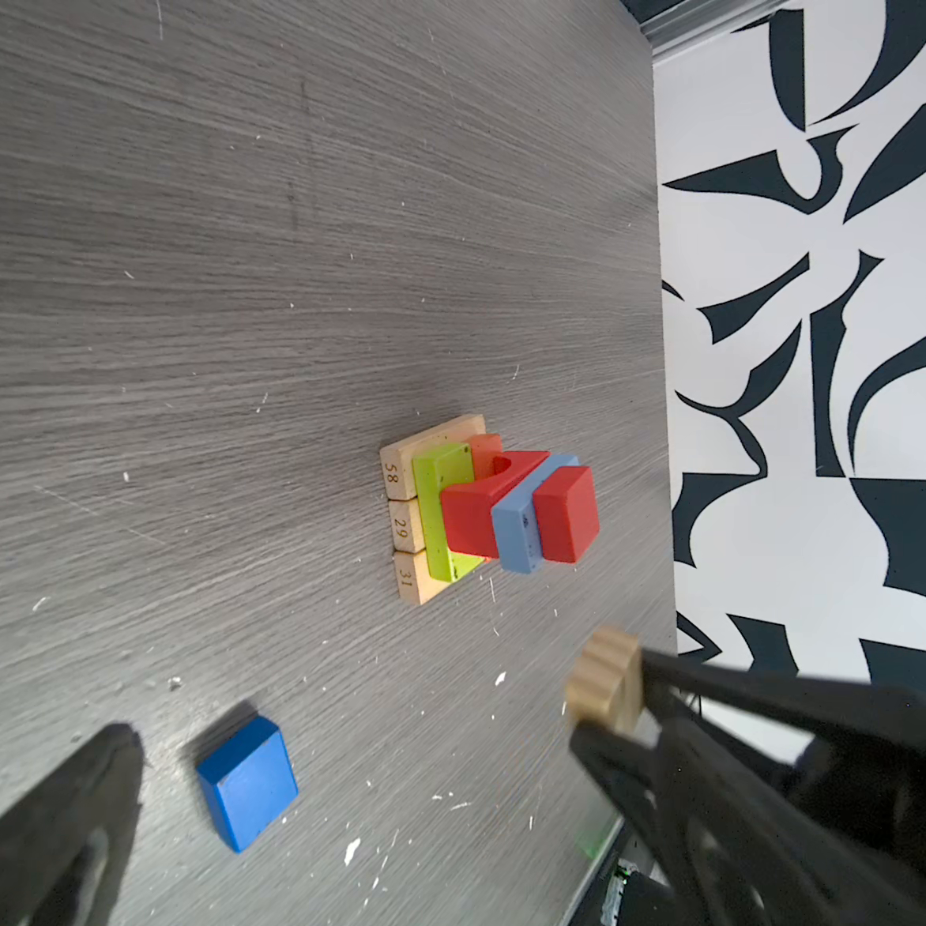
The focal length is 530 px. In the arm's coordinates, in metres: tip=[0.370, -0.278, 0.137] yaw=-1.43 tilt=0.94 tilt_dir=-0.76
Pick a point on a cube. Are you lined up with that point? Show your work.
Cube: at (248, 781)
Where the gripper would land if lowered straight down: (123, 634)
Offset right in the image ≈ 0.040 m
Offset up in the image ≈ -0.054 m
Image right, in the arm's axes = (cos(yaw), sin(yaw)) = (cos(-1.43), sin(-1.43)) = (0.140, -0.990)
Image up, in the arm's axes = (-sin(yaw), cos(yaw)) = (0.990, 0.140)
Move = offset right × image right + offset up × image up = 0.040 × (0.140, -0.990) + (-0.054) × (0.990, 0.140) = (-0.048, -0.047) m
Target = tip + move = (0.370, -0.278) + (-0.048, -0.047) = (0.322, -0.325) m
Distance to move = √((-0.048)² + (-0.047)²) = 0.067 m
Lined up (within 0.02 m)? 0.067 ≥ 0.02, so no
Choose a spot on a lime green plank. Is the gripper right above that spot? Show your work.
Lime green plank: at (443, 468)
Where the gripper would land if lowered straight down: (123, 634)
Offset right in the image ≈ 0.136 m
Offset up in the image ≈ 0.053 m
Image right, in the arm's axes = (cos(yaw), sin(yaw)) = (cos(-1.43), sin(-1.43)) = (0.140, -0.990)
Image up, in the arm's axes = (-sin(yaw), cos(yaw)) = (0.990, 0.140)
Move = offset right × image right + offset up × image up = 0.136 × (0.140, -0.990) + 0.053 × (0.990, 0.140) = (0.072, -0.127) m
Target = tip + move = (0.370, -0.278) + (0.072, -0.127) = (0.442, -0.405) m
Distance to move = √(0.072² + (-0.127)²) = 0.146 m
Lined up (within 0.02 m)? 0.146 ≥ 0.02, so no
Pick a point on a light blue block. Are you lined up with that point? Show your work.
Light blue block: at (517, 531)
Where the gripper would land if lowered straight down: (123, 634)
Offset right in the image ≈ 0.129 m
Offset up in the image ≈ 0.028 m
Image right, in the arm's axes = (cos(yaw), sin(yaw)) = (cos(-1.43), sin(-1.43)) = (0.140, -0.990)
Image up, in the arm's axes = (-sin(yaw), cos(yaw)) = (0.990, 0.140)
Move = offset right × image right + offset up × image up = 0.129 × (0.140, -0.990) + 0.028 × (0.990, 0.140) = (0.046, -0.124) m
Target = tip + move = (0.370, -0.278) + (0.046, -0.124) = (0.416, -0.402) m
Distance to move = √(0.046² + (-0.124)²) = 0.132 m
Lined up (within 0.02 m)? 0.132 ≥ 0.02, so no
